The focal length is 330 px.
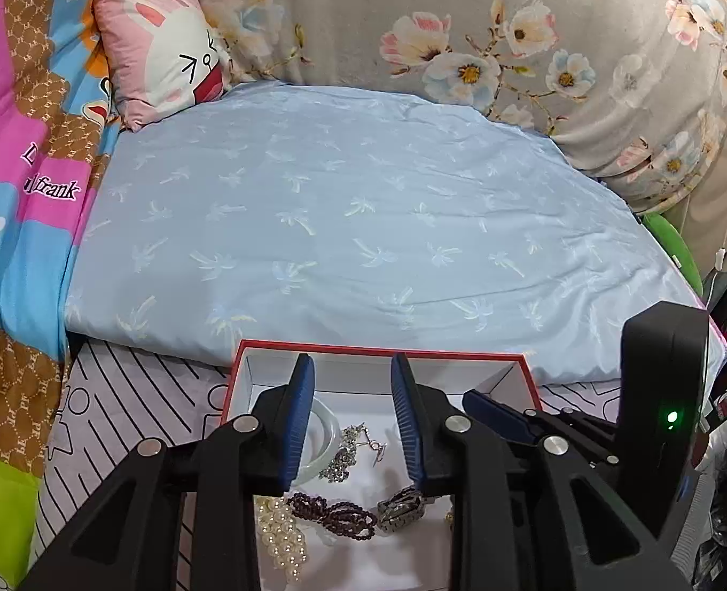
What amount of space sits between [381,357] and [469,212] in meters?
0.319

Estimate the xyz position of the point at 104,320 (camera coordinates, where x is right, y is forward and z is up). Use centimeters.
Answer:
(-22.9, 22.6, -2.6)

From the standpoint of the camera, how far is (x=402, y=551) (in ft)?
0.614

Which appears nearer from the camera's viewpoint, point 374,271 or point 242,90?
point 374,271

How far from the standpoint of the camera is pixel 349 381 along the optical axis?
260mm

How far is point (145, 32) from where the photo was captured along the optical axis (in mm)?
387

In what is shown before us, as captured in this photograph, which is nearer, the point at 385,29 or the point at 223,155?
the point at 223,155

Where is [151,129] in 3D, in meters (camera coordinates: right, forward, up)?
(-0.423, 0.496, 0.328)

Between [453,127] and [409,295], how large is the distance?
0.635 metres

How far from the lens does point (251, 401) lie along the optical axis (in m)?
0.245

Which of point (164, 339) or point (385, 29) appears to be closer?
point (164, 339)

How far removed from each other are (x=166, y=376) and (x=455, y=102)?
0.970 m

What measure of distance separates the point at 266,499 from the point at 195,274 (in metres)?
0.209

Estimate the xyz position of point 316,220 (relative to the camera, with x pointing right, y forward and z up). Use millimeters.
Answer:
(-55, 377, 88)

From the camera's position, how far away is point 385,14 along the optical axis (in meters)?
0.608

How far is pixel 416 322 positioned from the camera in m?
0.303

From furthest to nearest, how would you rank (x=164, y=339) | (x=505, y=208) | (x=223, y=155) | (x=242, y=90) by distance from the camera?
(x=242, y=90), (x=505, y=208), (x=223, y=155), (x=164, y=339)

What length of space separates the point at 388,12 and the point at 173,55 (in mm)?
533

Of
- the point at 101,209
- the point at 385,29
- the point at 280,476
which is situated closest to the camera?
the point at 280,476

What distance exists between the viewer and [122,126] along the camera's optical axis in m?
0.469

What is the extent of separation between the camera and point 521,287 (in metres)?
0.367

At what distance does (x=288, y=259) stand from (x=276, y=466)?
27.1 cm

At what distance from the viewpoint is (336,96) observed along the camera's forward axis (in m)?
0.740
